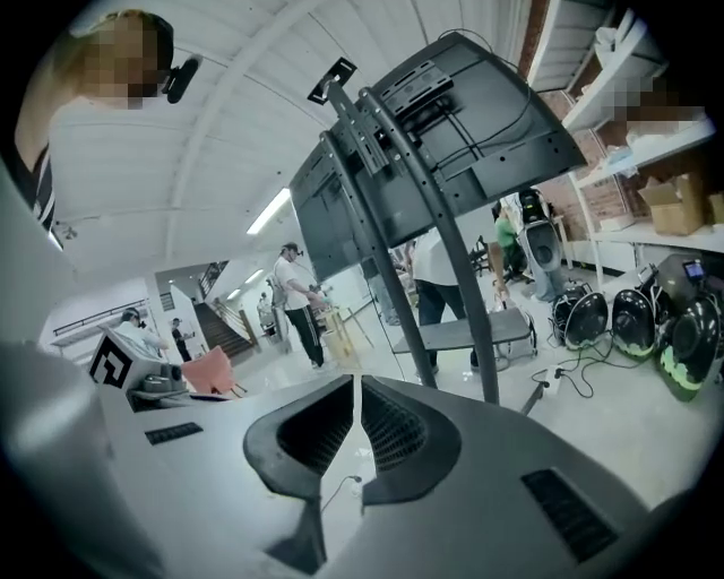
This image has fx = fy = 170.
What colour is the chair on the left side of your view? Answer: Pinkish red
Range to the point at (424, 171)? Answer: About 1.2 feet
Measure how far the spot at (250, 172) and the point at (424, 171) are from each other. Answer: About 8.3 feet
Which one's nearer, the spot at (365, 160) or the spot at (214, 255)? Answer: The spot at (365, 160)
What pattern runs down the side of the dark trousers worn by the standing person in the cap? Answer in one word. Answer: Stripes
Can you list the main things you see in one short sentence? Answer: I see the back of a large screen on a wheeled stand, several people, shelves with boxes, a staircase, a chair, cables and some shiny black rounded objects on the floor.
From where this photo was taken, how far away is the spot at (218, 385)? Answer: About 6.3 feet
